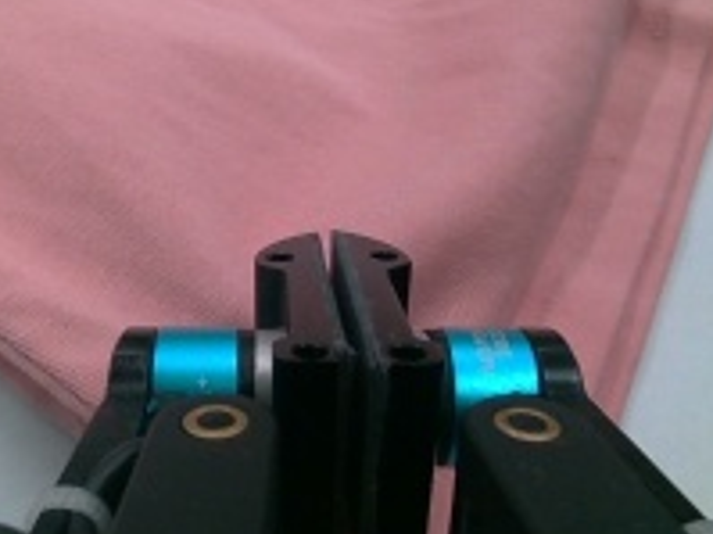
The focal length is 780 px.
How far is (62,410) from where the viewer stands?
116 mm

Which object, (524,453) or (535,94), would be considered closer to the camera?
(524,453)

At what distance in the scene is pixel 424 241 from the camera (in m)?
0.13

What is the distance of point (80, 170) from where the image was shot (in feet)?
0.44

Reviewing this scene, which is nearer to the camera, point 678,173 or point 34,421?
point 34,421

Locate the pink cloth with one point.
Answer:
(216,80)

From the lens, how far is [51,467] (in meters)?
0.11

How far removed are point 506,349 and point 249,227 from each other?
0.06 metres

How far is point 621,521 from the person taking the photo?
6.3cm

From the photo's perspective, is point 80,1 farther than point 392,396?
Yes

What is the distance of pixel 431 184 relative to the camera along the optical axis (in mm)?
139

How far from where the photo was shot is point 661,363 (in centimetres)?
14.5

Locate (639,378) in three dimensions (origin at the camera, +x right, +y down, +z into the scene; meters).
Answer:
(0.049, 0.020, 0.143)

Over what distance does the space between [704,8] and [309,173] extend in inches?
5.11

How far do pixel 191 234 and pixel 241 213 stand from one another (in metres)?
0.01

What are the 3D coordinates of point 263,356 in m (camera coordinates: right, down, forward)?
(-0.010, 0.010, 0.084)

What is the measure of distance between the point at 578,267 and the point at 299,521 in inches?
3.56

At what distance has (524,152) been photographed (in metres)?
0.15
